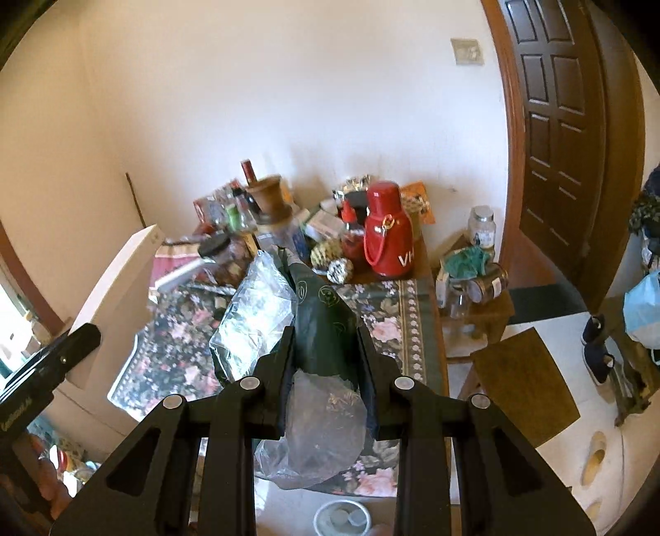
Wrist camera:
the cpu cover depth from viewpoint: No cpu cover in view.
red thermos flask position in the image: x=387, y=235
